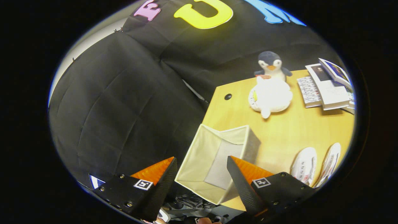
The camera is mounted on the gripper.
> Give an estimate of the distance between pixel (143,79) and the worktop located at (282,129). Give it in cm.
100.9 centimetres
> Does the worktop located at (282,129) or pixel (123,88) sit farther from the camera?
pixel (123,88)
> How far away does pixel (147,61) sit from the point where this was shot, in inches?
30.7 inches
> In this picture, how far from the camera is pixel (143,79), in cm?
78.5 centimetres
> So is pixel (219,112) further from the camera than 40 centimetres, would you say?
yes
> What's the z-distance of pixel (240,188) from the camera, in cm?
7.0 centimetres
